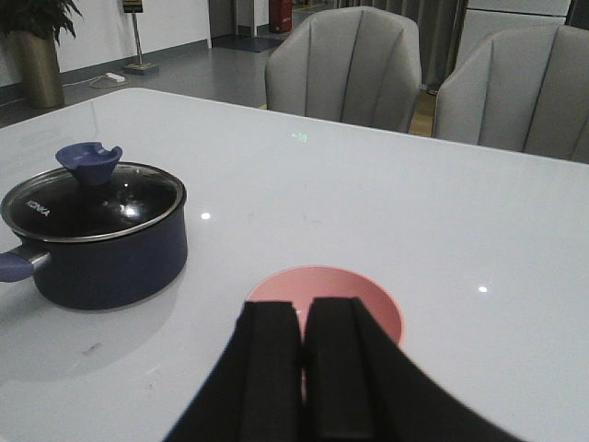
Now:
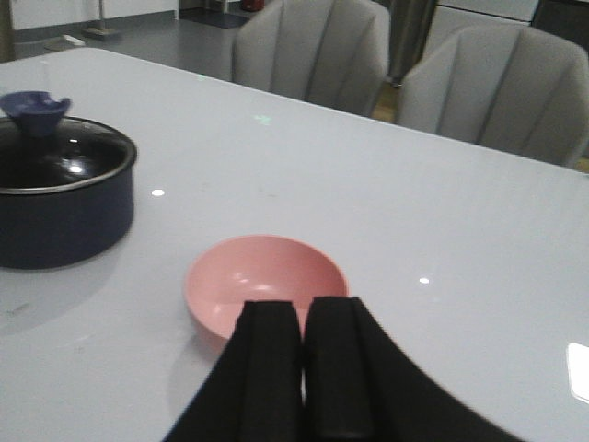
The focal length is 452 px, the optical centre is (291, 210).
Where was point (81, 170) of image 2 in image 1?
[136, 215]
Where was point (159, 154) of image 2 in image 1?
[204, 187]
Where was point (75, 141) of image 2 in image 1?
[127, 185]
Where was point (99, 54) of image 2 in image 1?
[142, 94]
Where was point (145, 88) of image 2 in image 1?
[187, 124]
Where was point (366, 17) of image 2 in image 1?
[394, 31]
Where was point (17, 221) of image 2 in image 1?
[82, 267]
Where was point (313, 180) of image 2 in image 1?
[355, 203]
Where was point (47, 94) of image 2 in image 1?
[100, 144]
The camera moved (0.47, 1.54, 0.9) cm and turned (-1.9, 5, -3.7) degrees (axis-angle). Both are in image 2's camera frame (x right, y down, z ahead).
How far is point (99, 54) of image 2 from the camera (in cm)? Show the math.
Match in image 1: (142, 94)
Lens distortion: small
Without the rotation = (142, 94) rotated by (1.9, -5, 3.7) degrees = (104, 63)
Parallax in y = 63 - 54 = 9 px, too small to triangulate
Depth ≈ 104.8 cm
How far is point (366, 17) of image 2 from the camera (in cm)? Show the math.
Match in image 1: (394, 31)
Lens distortion: small
Without the rotation = (394, 31) rotated by (1.9, -5, 3.7) degrees = (366, 22)
Parallax in y = 22 - 17 = 5 px, too small to triangulate
Depth ≈ 130.2 cm
